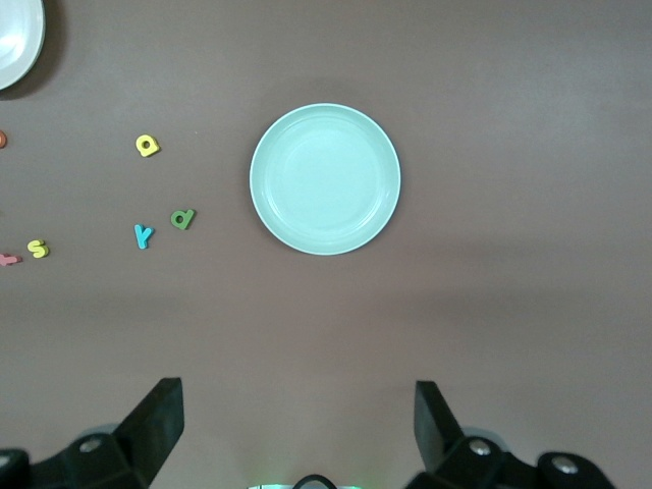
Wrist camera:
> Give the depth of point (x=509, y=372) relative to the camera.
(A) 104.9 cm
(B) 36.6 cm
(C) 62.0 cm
C
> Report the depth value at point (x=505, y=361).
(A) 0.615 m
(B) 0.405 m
A
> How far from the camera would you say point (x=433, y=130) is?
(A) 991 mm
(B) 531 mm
B
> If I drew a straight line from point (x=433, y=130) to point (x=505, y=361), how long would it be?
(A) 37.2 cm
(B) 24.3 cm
A
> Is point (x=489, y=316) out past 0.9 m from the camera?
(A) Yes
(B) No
B
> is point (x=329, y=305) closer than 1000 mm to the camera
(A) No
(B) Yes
B
